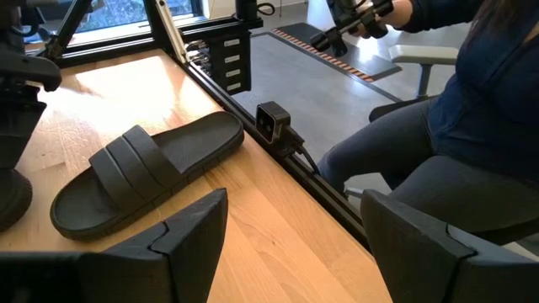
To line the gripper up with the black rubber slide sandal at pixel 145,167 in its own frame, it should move 145 mm to the left and 56 mm down.
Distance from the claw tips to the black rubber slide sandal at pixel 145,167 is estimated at 230 mm.
